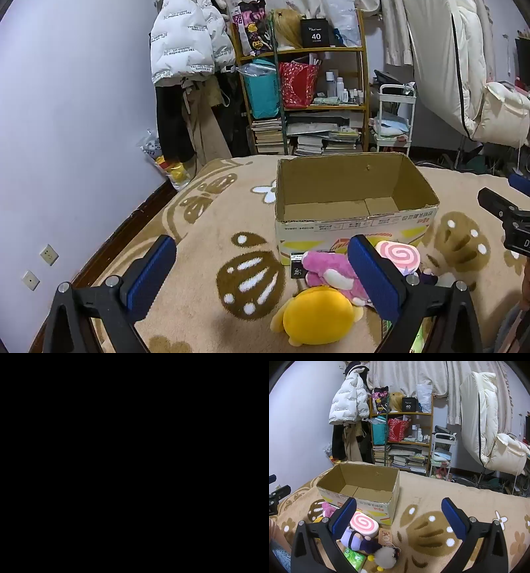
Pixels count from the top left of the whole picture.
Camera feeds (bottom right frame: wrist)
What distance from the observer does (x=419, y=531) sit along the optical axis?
239mm

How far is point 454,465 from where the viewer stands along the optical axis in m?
1.234

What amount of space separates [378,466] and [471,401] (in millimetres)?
806

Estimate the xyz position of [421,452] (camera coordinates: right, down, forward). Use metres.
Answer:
(0.255, -0.192, 1.124)

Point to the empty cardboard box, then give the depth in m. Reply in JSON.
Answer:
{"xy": [360, 482], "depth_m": 0.374}

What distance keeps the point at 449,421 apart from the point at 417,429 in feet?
1.224

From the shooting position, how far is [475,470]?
1.111 meters

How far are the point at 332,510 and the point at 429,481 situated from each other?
15.95 inches

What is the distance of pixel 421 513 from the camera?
0.971ft

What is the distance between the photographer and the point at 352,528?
0.199 meters

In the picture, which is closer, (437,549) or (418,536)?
(437,549)

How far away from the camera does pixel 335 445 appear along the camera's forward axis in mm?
998

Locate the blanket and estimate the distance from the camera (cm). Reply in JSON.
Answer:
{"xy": [432, 491], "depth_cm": 38.8}

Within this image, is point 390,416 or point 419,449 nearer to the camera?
point 390,416

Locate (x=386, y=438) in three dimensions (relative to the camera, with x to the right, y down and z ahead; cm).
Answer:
(-13.5, -33.1, 104.5)

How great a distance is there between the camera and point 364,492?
0.368m

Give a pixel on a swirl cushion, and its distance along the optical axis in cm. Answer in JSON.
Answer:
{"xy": [364, 524], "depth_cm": 21.2}

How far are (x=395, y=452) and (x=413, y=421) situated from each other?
46.0cm

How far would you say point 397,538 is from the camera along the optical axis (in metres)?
0.224

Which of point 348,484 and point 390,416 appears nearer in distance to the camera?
point 348,484
